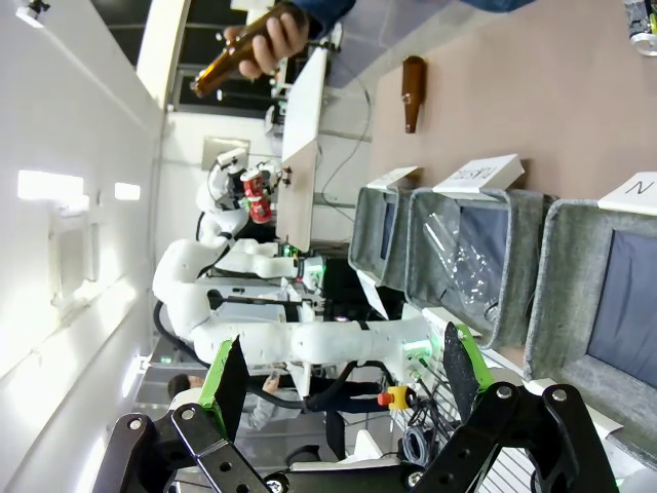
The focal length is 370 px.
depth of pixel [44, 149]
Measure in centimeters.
Roughly 192.4 centimeters
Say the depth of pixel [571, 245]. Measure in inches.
Roughly 15.1 inches
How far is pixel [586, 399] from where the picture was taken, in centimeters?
Roughly 34.8 centimeters
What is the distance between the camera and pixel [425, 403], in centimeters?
Roughly 96.6 centimeters
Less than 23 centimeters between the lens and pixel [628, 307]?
No
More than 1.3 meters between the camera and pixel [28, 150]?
Yes
